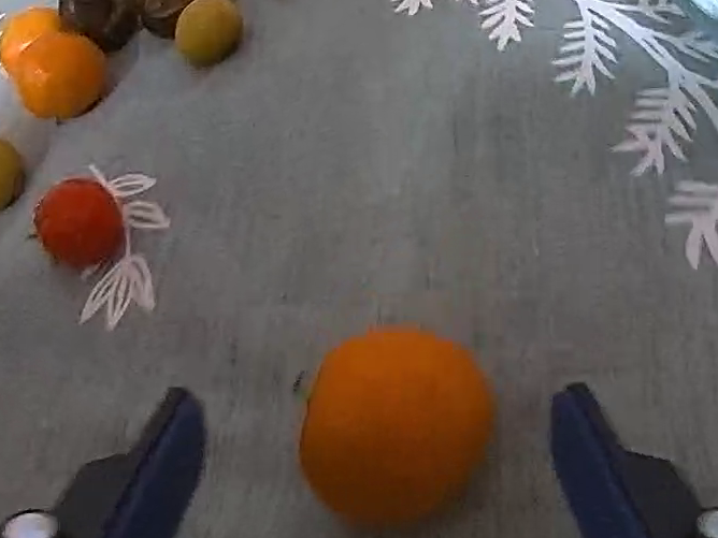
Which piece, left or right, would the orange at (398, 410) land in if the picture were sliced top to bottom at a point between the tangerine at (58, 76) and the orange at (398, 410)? right
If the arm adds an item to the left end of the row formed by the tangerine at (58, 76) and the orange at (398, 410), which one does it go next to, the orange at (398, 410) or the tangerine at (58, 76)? the tangerine
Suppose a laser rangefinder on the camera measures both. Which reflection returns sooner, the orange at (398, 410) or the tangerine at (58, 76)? the orange
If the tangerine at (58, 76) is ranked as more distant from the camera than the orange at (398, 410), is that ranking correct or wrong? correct
